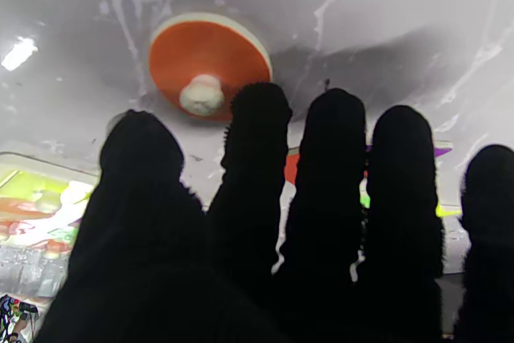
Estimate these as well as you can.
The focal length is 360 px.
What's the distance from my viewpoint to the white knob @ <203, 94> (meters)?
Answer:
~0.11 m
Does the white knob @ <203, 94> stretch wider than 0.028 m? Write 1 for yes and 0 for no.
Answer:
0
